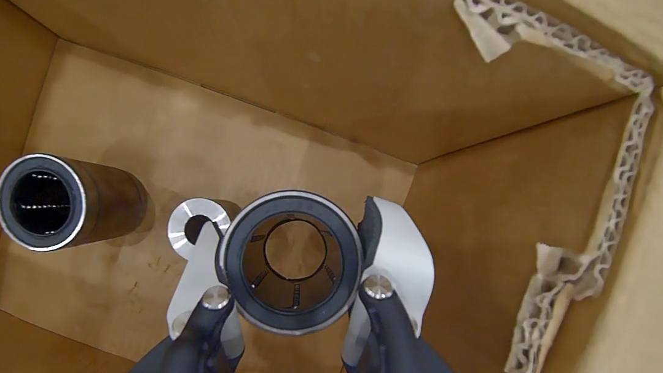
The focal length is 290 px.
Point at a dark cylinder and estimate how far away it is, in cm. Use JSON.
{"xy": [52, 202], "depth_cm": 16.9}
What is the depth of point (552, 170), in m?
0.093
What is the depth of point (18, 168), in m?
0.144
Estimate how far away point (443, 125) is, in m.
0.138
